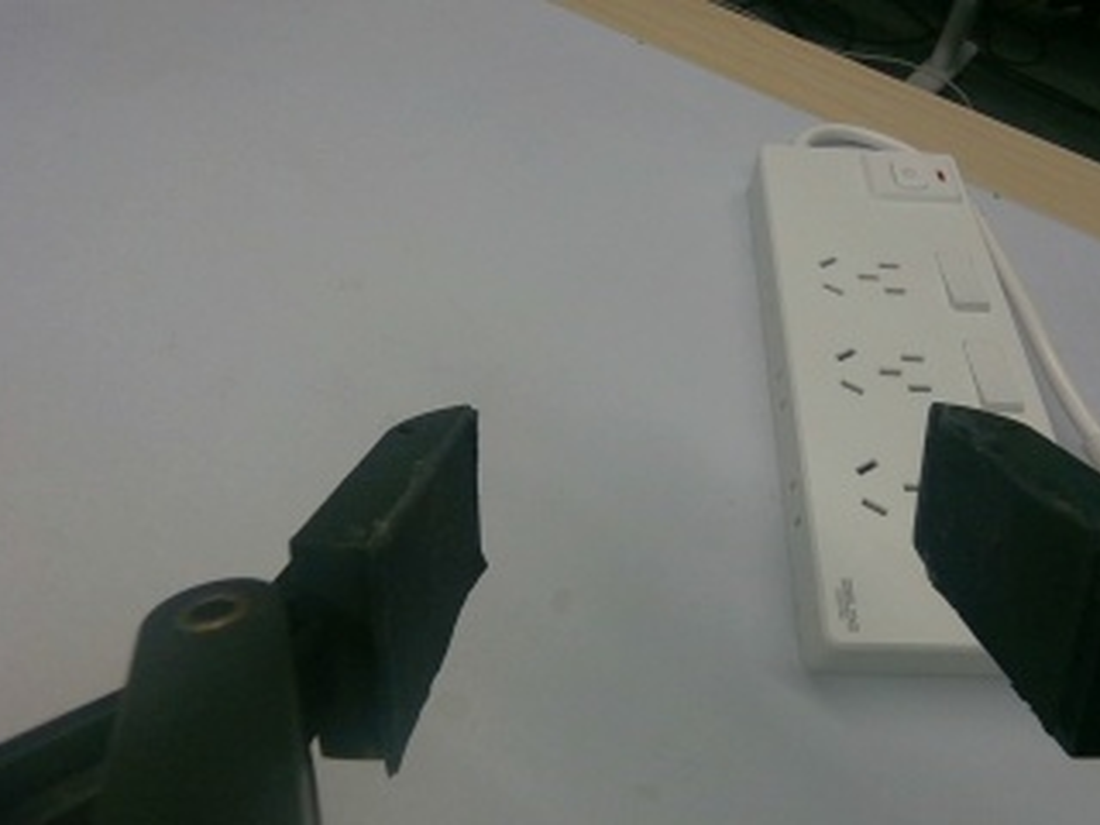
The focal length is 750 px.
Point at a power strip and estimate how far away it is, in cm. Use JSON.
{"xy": [892, 338], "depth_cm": 26.0}
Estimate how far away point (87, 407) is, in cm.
25.3
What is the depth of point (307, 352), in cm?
27.2
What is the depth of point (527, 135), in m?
0.351
